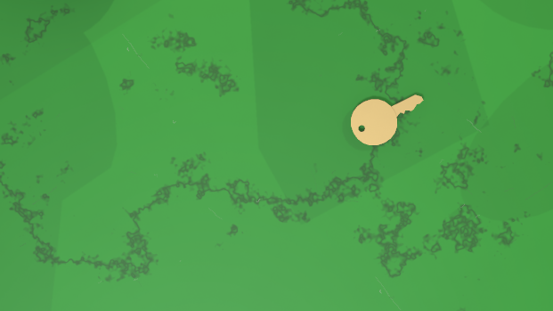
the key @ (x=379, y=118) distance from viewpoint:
0.599 meters.
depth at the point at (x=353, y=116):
0.600 meters.
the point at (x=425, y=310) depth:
0.617 meters.
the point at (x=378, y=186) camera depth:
0.608 meters.
